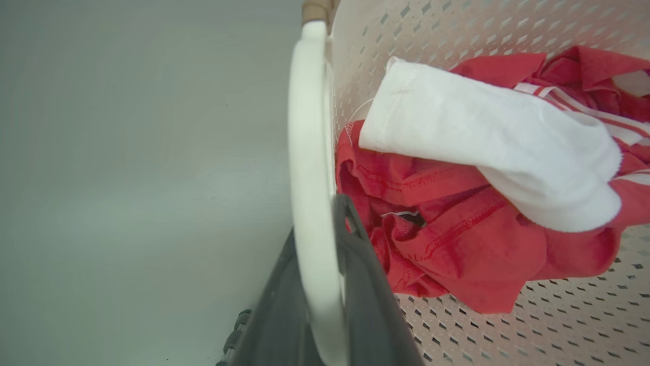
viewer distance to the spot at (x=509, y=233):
15 centimeters
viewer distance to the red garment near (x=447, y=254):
16 centimeters
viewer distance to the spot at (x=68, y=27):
31 centimeters
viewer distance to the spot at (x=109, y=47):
32 centimeters
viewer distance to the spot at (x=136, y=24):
32 centimeters
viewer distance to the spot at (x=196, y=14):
33 centimeters
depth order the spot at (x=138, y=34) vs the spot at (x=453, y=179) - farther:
the spot at (x=138, y=34)
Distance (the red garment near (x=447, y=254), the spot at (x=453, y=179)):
5 centimeters
